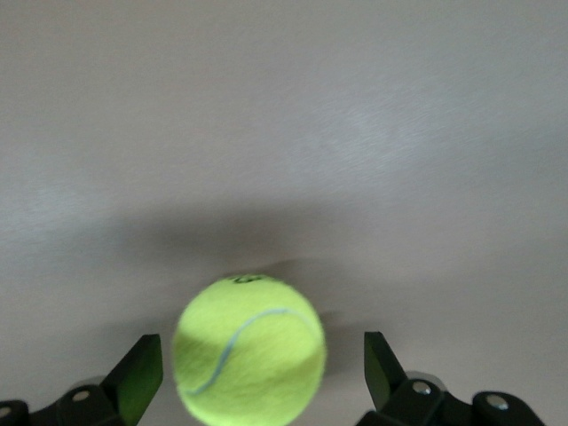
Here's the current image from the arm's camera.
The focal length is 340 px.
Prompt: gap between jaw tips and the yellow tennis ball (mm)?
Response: Approximately 38 mm.

